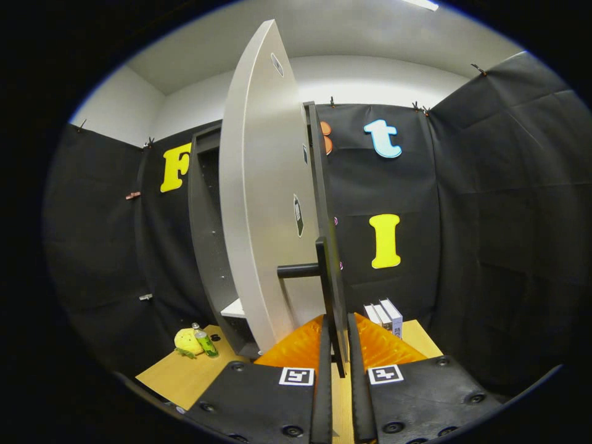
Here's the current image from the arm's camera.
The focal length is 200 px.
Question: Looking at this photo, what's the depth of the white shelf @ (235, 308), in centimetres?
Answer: About 55.0 centimeters

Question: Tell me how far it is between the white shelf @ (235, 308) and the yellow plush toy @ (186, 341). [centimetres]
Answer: About 39.9 centimeters

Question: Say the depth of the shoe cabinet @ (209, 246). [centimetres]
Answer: About 55.9 centimeters

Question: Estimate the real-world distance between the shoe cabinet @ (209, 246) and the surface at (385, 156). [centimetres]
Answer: About 88.6 centimeters

